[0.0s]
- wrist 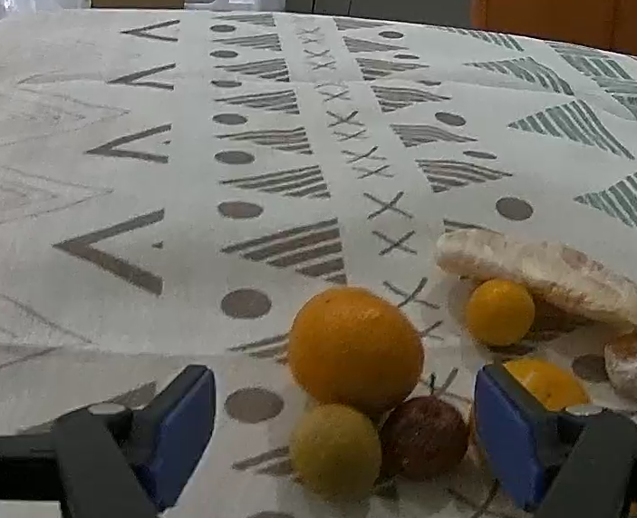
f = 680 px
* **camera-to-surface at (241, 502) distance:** 181 mm
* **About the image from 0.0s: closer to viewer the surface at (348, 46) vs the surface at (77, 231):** The surface at (77, 231)
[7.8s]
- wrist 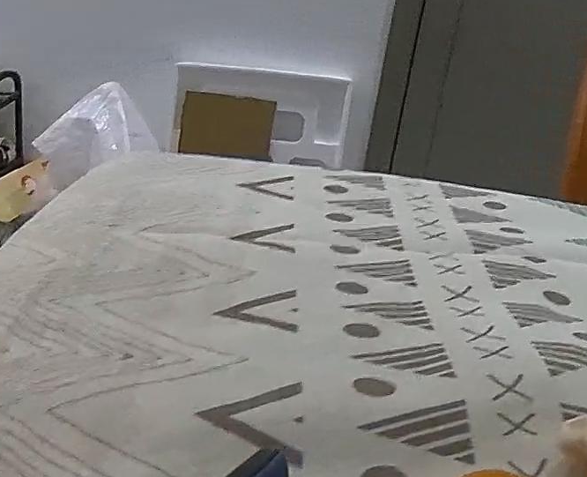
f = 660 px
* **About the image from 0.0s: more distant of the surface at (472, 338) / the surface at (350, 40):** The surface at (350, 40)
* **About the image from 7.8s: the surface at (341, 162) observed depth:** 1717 mm
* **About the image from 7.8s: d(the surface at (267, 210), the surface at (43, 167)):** 1300 mm
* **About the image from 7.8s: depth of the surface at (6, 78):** 1665 mm
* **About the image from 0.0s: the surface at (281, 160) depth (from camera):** 318 mm
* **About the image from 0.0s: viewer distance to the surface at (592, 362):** 236 mm
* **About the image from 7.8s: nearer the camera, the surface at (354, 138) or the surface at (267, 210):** The surface at (267, 210)
